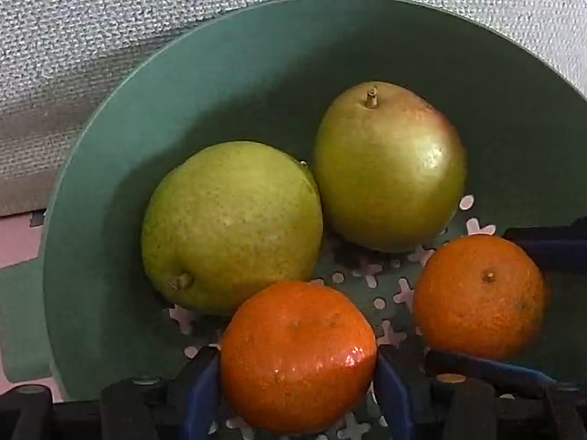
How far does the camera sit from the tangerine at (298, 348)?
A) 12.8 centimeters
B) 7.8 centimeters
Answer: A
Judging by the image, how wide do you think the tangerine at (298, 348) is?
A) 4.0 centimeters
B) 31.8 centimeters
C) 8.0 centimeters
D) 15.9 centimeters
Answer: A
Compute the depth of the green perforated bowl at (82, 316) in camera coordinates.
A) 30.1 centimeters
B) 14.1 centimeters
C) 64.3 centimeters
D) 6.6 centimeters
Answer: B
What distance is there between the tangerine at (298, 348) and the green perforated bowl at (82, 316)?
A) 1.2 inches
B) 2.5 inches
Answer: B
